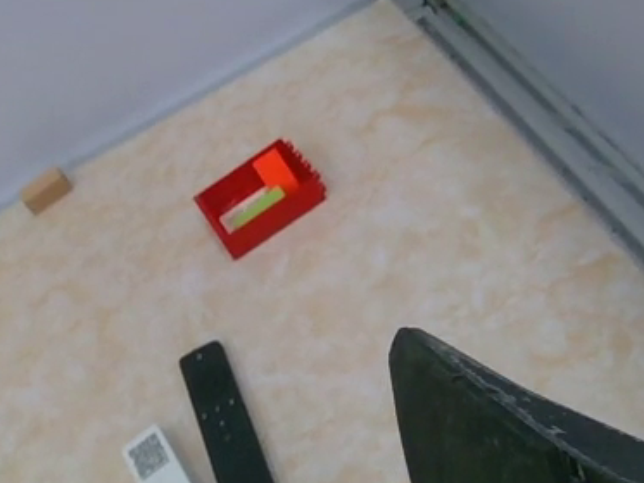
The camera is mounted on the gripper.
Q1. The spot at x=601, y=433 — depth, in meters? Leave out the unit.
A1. 0.101

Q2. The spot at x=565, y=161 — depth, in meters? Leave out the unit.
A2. 0.607

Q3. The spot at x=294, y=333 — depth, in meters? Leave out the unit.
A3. 0.590

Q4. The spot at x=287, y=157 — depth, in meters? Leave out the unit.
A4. 0.661

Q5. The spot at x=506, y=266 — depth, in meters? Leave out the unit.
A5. 0.571

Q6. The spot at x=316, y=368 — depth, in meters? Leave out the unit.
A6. 0.566

